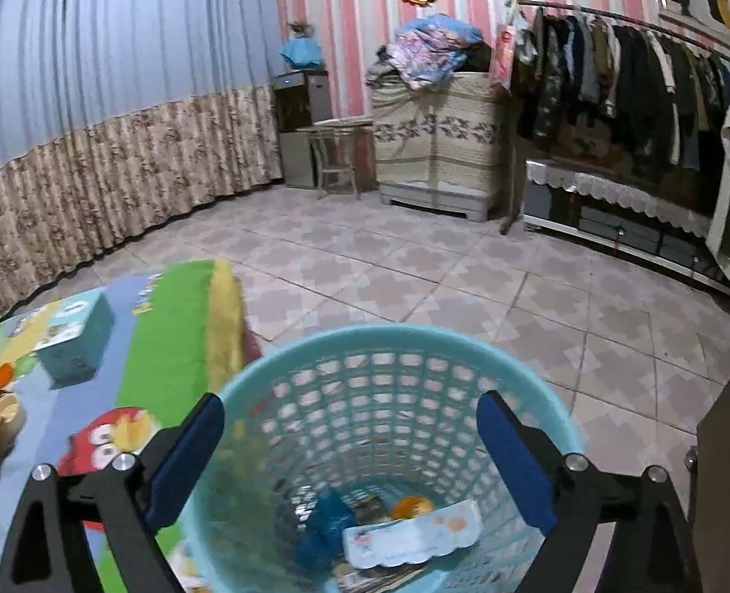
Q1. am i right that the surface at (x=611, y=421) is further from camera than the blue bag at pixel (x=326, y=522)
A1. yep

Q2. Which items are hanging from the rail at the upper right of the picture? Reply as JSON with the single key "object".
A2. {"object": "clothes"}

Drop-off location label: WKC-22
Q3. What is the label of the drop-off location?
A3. WKC-22

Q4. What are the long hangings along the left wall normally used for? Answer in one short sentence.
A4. They are normally used to cover windows and block light or give privacy.

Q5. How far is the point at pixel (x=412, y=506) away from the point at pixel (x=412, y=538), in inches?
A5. 1.9

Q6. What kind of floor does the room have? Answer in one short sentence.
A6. The room has a tiled floor with a greyish pattern.

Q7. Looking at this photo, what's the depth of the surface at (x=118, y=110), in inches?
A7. 62.1

